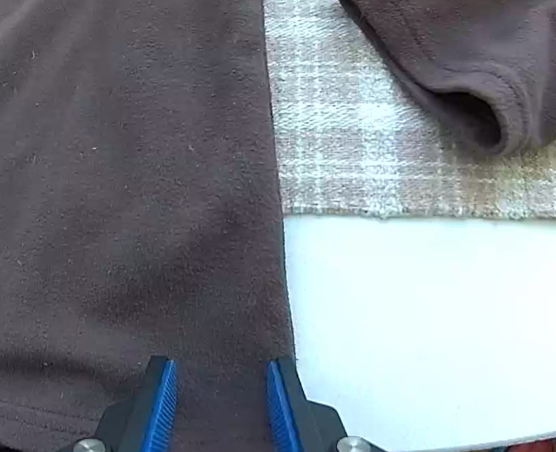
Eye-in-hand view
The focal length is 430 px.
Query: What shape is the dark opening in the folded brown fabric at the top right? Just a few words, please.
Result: A rounded, flattened oval
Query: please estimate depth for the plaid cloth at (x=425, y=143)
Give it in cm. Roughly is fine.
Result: 14
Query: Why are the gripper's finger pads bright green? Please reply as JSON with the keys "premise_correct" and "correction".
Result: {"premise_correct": false, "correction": "The finger pads are blue, not green."}
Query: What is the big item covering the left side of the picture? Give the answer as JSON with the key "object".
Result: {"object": "dark brown fleece-like fabric, probably part of a garment"}
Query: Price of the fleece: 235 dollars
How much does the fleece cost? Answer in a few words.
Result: 235 dollars
